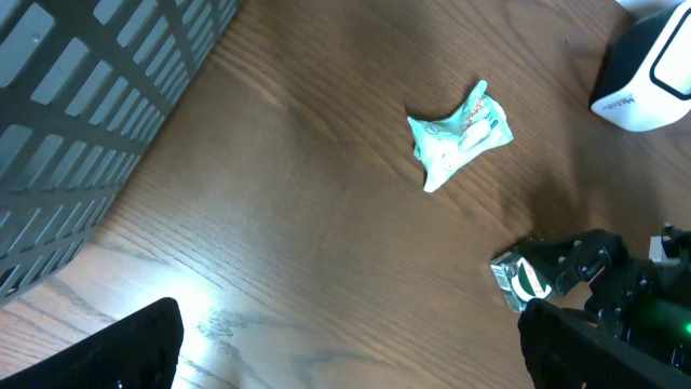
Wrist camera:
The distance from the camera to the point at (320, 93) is 0.36 m.
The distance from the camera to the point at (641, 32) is 0.41 m.
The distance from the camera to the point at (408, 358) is 0.38 m.
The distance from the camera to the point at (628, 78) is 0.39 m.
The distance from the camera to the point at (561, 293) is 0.28 m.
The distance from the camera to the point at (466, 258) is 0.40 m.
